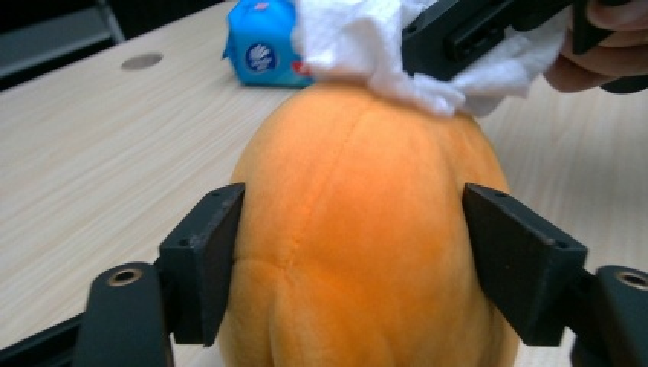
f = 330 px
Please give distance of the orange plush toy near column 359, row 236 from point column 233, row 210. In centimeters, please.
3.2 cm
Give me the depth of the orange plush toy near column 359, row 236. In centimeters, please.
7.2 cm
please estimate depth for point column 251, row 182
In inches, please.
3.4 in
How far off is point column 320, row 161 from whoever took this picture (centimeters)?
8.5 cm
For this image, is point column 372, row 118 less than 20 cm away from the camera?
yes
